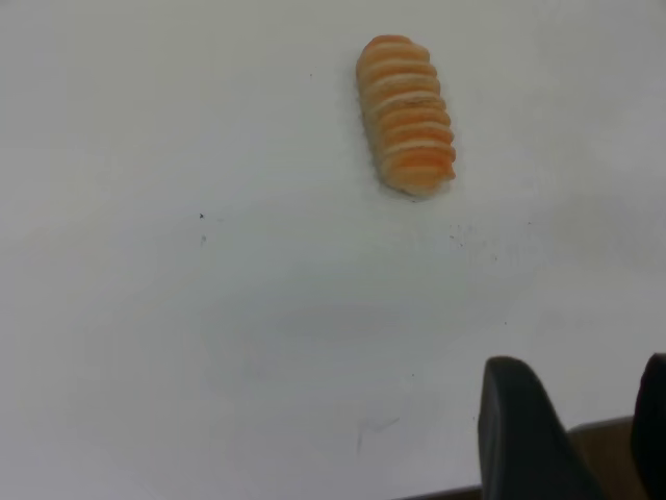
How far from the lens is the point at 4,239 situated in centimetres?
50.1

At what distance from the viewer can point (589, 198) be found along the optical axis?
491 millimetres

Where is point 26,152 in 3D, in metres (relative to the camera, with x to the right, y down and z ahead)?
(-0.260, -0.087, 0.535)

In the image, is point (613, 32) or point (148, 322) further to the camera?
point (613, 32)

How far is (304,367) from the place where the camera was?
0.444m

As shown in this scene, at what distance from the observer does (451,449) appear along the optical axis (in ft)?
1.364

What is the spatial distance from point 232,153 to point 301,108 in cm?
7.1

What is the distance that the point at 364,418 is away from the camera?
16.82 inches

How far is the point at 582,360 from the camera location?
43.7 cm

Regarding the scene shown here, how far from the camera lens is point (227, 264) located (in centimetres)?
48.1

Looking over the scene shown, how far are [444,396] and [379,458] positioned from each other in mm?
60

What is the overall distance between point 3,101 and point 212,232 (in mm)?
237

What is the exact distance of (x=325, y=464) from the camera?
416mm

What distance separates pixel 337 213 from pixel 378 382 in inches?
5.41

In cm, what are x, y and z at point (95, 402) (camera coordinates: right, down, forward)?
(-16.8, 10.0, 44.1)

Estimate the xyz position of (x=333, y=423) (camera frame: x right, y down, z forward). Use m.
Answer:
(-0.004, 0.111, 0.427)

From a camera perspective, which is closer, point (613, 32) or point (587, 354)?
point (587, 354)

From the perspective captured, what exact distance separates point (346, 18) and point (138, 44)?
0.189 metres

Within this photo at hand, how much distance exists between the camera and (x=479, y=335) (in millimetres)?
448

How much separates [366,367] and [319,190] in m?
0.149
